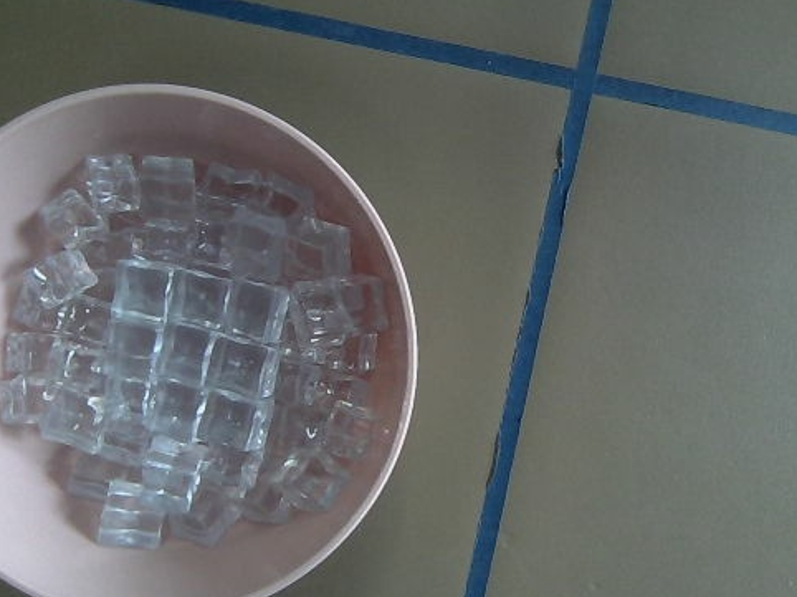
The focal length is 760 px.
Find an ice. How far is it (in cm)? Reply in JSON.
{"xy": [66, 215], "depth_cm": 33.0}
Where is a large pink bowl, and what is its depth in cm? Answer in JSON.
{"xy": [7, 511], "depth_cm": 31.4}
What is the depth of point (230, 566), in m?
0.321
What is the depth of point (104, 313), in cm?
33.2
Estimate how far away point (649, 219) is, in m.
0.377
